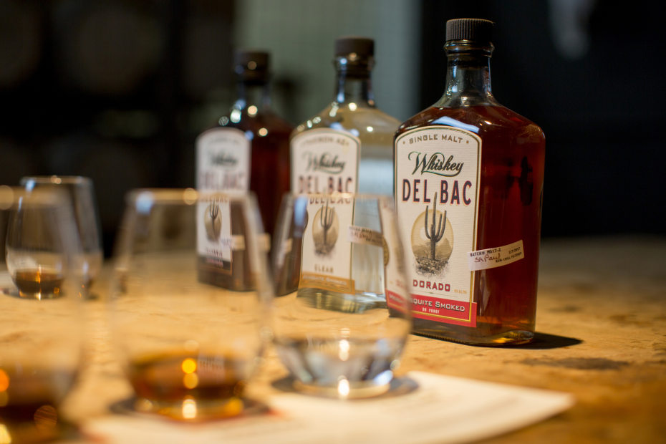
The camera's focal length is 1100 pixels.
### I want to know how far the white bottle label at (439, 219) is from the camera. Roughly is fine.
78 cm.

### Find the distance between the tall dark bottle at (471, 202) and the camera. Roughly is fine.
77 cm.

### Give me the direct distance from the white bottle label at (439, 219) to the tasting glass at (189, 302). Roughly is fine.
25 cm.

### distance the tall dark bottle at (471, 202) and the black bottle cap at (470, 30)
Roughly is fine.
12 cm.

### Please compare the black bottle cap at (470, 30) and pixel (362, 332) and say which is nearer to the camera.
Pixel (362, 332).

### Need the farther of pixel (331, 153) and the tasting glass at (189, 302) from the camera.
Pixel (331, 153).

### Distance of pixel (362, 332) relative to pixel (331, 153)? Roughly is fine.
24 cm.

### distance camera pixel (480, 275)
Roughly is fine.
77 cm.

